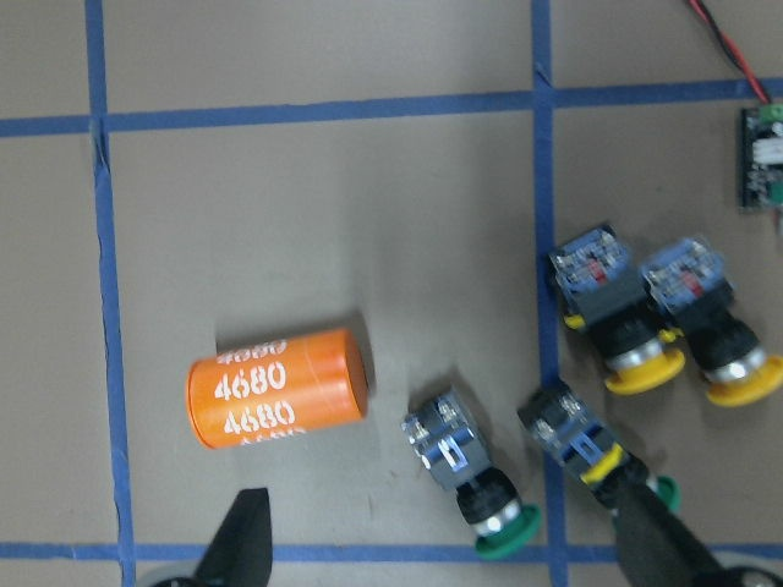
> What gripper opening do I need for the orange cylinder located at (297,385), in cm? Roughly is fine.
About 5 cm
